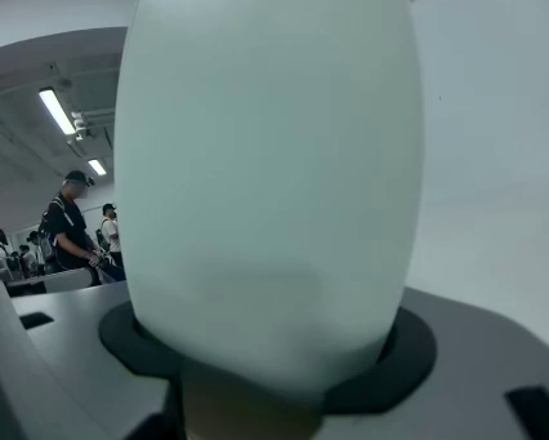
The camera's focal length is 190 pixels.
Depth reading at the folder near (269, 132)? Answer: 48 mm
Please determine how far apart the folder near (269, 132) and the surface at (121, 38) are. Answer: 1499 mm
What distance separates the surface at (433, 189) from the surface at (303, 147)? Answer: 640 mm
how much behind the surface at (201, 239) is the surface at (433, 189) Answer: 427 mm
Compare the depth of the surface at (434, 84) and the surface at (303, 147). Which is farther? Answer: The surface at (434, 84)
